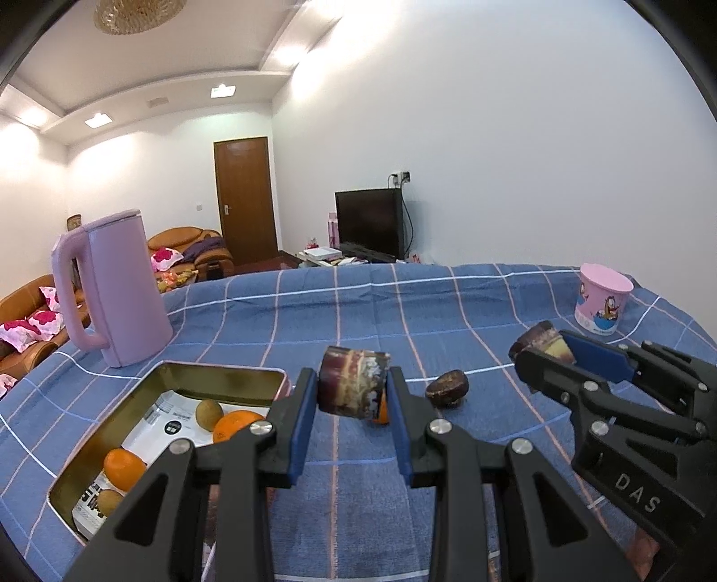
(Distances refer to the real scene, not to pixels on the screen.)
Can you estimate how far the spot at pixel (172, 203) is from the spot at pixel (514, 196)?
=> around 13.6 ft
distance from camera to the spot at pixel (190, 204)?
=> around 11.1 ft
depth from camera for the spot at pixel (514, 196)
=> around 3.3 ft
How far are the spot at pixel (419, 207) and the spot at pixel (351, 541) from each other?
=> around 5.5 ft
Am I right that the spot at pixel (351, 541) is closer to the camera than the spot at pixel (268, 485), or not?
=> no
